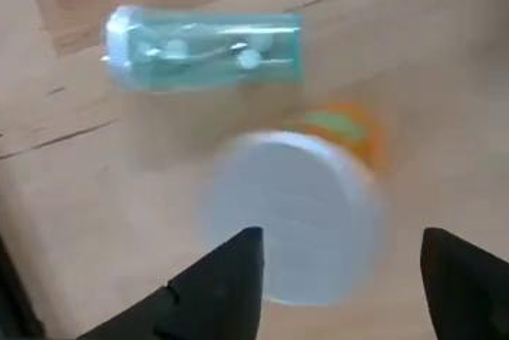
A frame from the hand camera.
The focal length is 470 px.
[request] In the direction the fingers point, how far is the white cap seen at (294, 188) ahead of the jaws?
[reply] About 11 mm.
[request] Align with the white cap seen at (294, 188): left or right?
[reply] That's left.
